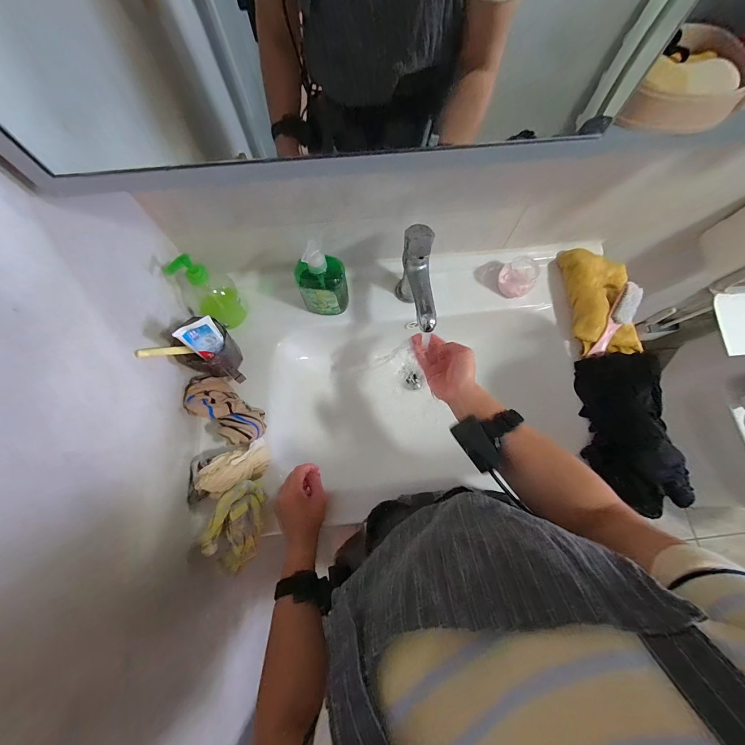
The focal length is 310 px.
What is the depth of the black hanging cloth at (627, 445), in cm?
50.7
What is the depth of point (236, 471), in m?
0.49
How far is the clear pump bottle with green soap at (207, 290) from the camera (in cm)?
53.0
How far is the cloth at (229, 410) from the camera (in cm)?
52.3
